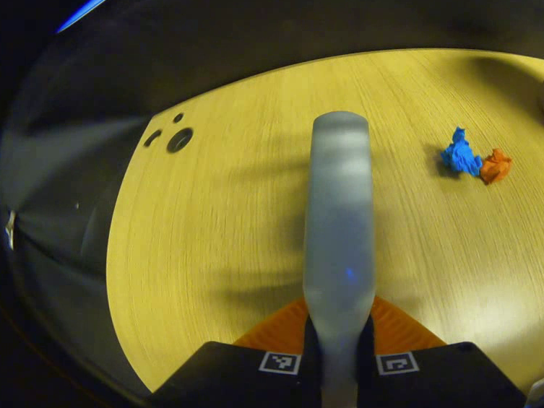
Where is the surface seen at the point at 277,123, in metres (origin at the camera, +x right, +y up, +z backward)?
(0.002, 0.116, -0.281)

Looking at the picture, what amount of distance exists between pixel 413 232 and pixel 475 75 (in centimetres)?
31.9

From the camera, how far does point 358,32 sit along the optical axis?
0.25 metres

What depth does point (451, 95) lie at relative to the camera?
0.20 m

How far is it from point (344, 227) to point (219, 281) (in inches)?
6.39

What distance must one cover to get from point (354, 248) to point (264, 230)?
0.427ft

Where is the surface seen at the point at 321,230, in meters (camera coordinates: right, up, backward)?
(0.023, -0.015, -0.107)

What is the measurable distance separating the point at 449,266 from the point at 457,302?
3.8 centimetres

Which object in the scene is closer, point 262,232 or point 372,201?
point 372,201

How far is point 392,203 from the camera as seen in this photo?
0.18 meters

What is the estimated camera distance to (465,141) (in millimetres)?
147

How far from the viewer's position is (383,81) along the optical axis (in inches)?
9.94

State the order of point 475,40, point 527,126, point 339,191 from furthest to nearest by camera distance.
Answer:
point 475,40, point 527,126, point 339,191

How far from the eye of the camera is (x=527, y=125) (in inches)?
5.44

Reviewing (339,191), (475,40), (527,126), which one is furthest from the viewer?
(475,40)

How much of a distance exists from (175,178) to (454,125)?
0.37 m

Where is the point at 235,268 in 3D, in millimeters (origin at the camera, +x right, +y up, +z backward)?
(-38, -70, -216)

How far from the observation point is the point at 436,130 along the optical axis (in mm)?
192

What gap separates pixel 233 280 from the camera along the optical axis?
0.21 metres

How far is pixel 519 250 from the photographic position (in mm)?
111

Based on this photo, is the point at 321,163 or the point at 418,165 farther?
the point at 418,165

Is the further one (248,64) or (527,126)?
(248,64)

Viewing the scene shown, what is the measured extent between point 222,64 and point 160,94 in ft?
0.48
